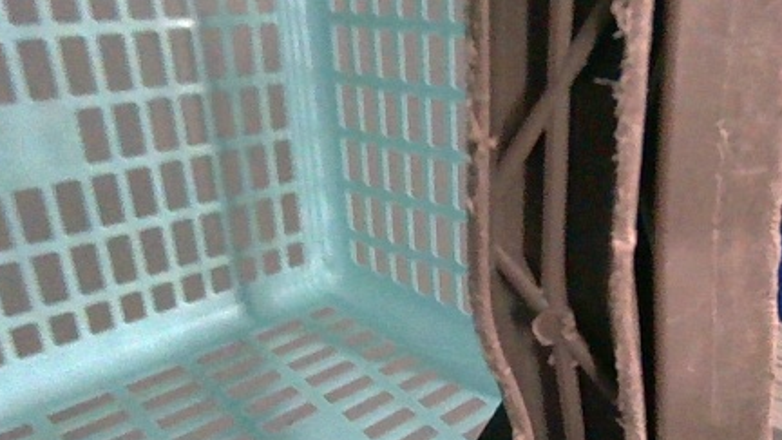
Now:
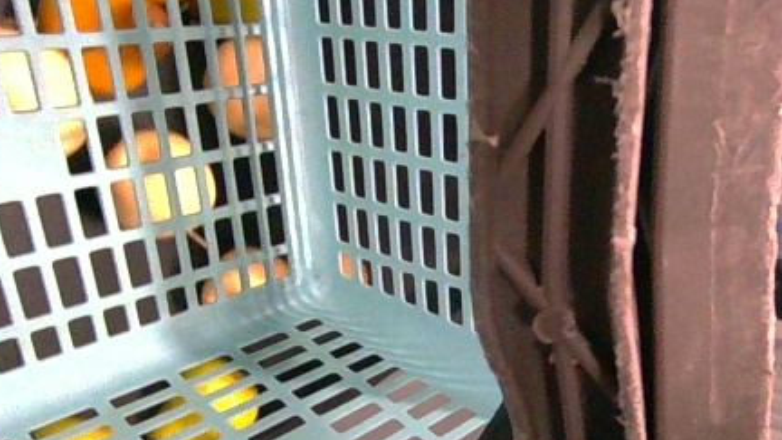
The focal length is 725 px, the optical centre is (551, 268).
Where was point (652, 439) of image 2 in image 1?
on the gripper
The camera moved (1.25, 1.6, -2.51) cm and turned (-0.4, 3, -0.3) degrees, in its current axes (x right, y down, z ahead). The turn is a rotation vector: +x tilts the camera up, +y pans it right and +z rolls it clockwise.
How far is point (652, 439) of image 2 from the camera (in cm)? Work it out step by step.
In image 1: it moves with the camera, so can't triangulate
Depth by eye ≈ 7.1 cm
